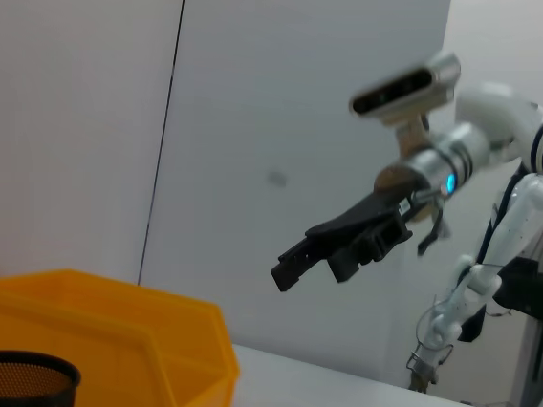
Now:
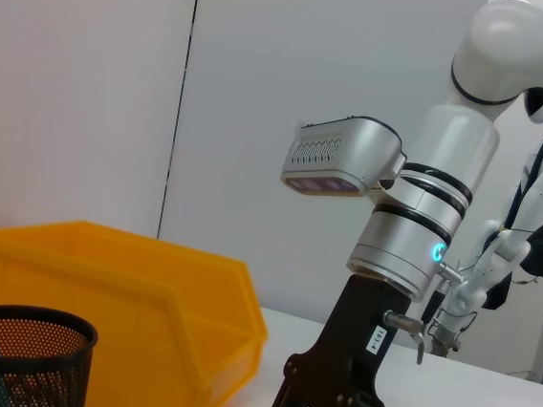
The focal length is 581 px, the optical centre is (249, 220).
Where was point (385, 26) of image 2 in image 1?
[347, 83]
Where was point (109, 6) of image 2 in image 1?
[92, 70]
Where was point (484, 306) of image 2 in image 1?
[459, 339]
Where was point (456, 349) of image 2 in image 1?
[434, 382]
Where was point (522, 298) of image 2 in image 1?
[497, 332]
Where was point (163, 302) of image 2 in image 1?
[141, 344]
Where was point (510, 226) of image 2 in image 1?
[481, 261]
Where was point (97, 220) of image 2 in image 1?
[80, 266]
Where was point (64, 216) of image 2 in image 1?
[49, 263]
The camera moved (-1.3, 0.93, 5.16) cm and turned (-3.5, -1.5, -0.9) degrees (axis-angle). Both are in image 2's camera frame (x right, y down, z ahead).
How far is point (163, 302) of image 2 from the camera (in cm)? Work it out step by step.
Match in image 1: (141, 344)
Lens distortion: small
Without the rotation = (141, 344) rotated by (3.5, 1.5, 0.9) degrees = (156, 305)
Parallax in x = 156 - 163 = -7 px, too small to triangulate
Depth ≈ 41.1 cm
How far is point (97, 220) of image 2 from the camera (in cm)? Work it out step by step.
Match in image 1: (80, 266)
Lens distortion: small
Without the rotation = (80, 266) rotated by (3.5, 1.5, 0.9) degrees = (96, 228)
Parallax in y = 228 - 220 = 8 px, too small to triangulate
Depth ≈ 73.3 cm
